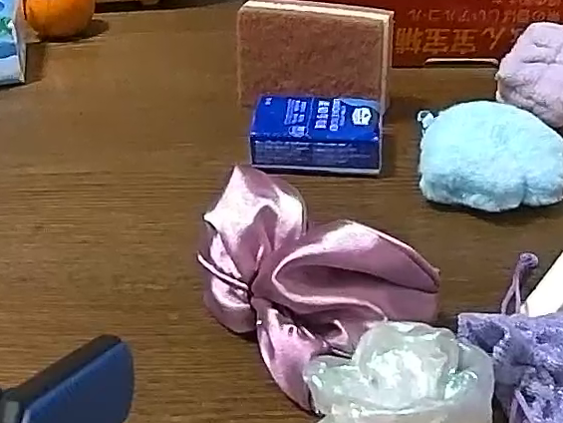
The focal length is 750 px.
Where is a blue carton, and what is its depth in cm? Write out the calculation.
Position in the image: (318, 134)
Edge pixels: (248, 133), (381, 137)
Size in the image = √((381 − 248)² + (137 − 133)²) = 133 px
Actual size ≈ 7.5 cm
Distance = focal length × actual size ÷ size in the image = 750 × 7.5 ÷ 133 = 42.3 cm
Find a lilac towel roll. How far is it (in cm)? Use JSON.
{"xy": [549, 72], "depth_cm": 47.9}
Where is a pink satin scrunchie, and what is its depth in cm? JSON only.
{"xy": [308, 271], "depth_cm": 27.1}
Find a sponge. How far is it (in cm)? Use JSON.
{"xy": [315, 54], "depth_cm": 47.4}
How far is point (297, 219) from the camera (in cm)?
30.3
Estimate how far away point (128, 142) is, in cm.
45.4
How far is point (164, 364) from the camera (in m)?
0.289
